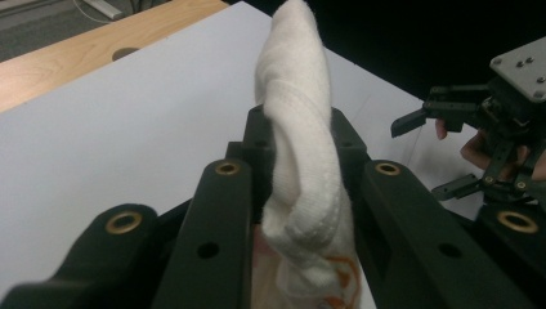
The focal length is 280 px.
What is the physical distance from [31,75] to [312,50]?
1.320 ft

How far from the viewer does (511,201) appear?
242 mm

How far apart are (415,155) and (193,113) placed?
30.3 cm

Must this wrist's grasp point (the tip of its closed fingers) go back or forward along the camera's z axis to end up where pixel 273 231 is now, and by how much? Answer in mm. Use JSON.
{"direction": "back", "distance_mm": 28}

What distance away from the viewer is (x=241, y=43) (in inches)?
17.89

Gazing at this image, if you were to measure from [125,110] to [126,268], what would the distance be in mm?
313

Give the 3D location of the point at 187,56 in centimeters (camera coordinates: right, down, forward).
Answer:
(-12.4, -14.3, 40.3)

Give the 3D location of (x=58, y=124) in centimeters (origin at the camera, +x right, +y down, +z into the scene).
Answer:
(-22.5, -3.2, 29.0)

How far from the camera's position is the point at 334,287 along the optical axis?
81 mm

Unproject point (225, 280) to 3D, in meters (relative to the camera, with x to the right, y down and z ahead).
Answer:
(-0.008, 0.021, 0.048)

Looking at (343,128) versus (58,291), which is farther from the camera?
(343,128)

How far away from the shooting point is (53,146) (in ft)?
0.899

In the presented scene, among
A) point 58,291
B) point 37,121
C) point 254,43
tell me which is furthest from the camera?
point 254,43

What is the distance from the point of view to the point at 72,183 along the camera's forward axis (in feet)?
0.844

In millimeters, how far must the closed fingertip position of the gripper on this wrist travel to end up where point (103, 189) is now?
227

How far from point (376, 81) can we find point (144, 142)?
377mm

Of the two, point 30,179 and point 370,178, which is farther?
point 30,179

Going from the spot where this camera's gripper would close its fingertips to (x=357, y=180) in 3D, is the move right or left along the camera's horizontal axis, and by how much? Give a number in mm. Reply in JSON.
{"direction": "right", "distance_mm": 23}

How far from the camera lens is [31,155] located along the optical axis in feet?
0.866

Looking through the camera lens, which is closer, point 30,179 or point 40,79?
point 30,179

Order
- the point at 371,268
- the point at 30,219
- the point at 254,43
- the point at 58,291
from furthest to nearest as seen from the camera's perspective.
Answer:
1. the point at 254,43
2. the point at 30,219
3. the point at 371,268
4. the point at 58,291

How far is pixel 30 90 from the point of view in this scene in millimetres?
332

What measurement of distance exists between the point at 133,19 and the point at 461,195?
528 mm

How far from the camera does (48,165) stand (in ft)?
0.858

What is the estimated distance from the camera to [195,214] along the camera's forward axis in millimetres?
63

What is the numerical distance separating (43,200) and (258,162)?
25.3cm

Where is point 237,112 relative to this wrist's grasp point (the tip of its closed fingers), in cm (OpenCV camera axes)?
(-5.0, -4.9, 24.9)
